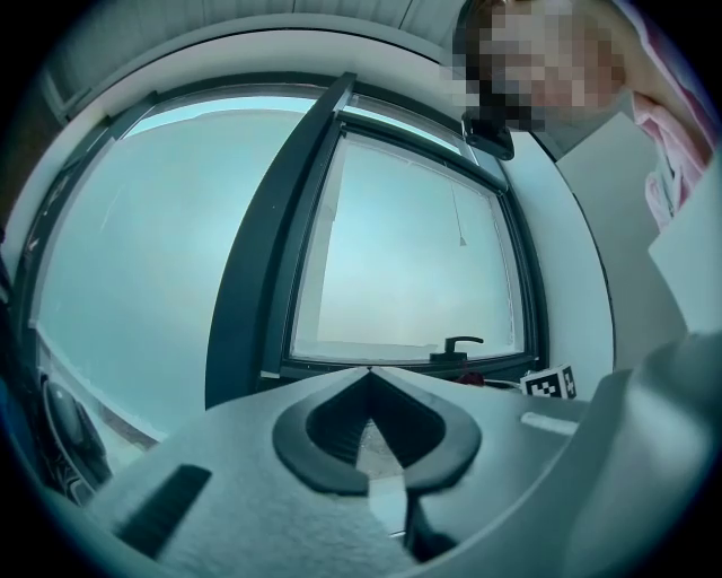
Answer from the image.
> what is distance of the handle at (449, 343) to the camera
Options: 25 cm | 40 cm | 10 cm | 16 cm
40 cm
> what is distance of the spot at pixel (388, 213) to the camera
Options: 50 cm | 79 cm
50 cm
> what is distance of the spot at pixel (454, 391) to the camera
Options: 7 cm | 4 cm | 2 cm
7 cm
